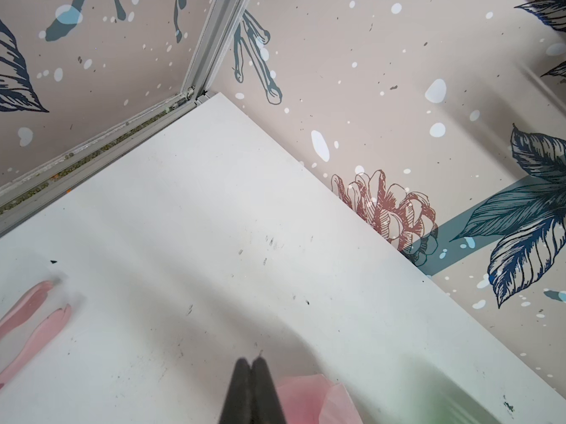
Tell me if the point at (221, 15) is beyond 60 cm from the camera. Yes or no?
no
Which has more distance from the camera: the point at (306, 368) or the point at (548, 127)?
the point at (548, 127)
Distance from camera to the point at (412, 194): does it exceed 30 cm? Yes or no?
yes
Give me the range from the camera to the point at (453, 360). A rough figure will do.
approx. 56 cm
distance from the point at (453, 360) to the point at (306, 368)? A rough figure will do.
approx. 34 cm
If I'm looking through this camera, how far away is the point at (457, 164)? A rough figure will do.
approx. 54 cm
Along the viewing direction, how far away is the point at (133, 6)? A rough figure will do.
approx. 31 cm
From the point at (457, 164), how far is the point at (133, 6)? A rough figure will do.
approx. 55 cm
